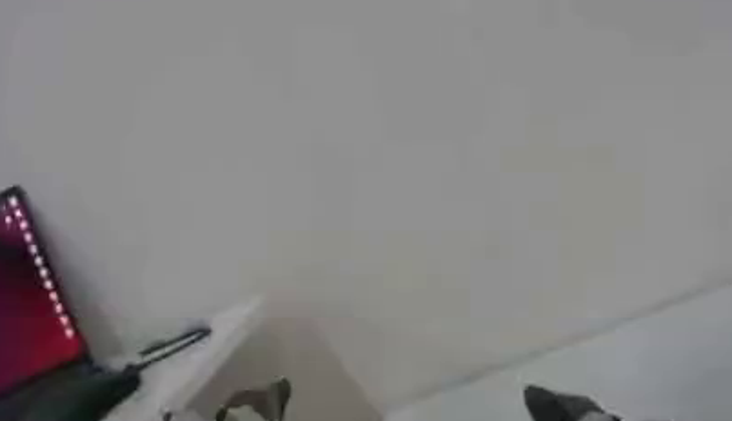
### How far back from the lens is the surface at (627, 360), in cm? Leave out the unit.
60.2

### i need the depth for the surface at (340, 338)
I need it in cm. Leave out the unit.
75.2

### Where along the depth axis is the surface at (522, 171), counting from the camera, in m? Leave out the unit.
0.658

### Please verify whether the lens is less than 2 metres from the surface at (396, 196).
Yes

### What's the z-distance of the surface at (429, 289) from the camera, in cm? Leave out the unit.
71.2

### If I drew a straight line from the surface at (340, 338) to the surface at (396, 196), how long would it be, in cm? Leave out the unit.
19.9

